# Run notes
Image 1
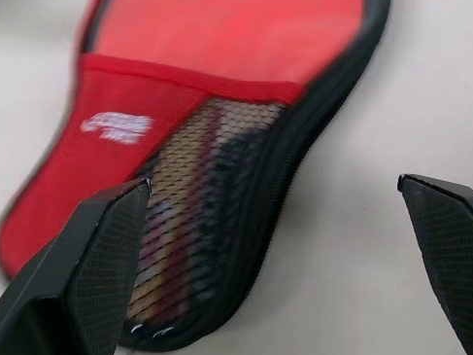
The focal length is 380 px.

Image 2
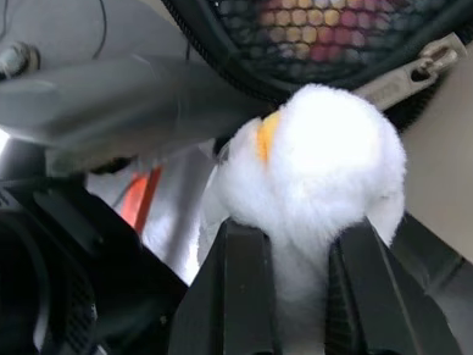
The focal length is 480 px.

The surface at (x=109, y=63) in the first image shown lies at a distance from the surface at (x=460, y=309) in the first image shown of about 185 mm.
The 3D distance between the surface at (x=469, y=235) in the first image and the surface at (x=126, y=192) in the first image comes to 72 mm.
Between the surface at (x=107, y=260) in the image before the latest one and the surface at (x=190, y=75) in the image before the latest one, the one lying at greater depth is the surface at (x=190, y=75) in the image before the latest one.
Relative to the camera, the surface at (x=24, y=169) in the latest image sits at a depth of 330 mm.
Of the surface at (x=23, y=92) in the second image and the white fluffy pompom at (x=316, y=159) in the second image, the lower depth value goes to the white fluffy pompom at (x=316, y=159) in the second image.
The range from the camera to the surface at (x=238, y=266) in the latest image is 72 mm.
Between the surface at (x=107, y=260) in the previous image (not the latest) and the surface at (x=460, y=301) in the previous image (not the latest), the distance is 70 mm.
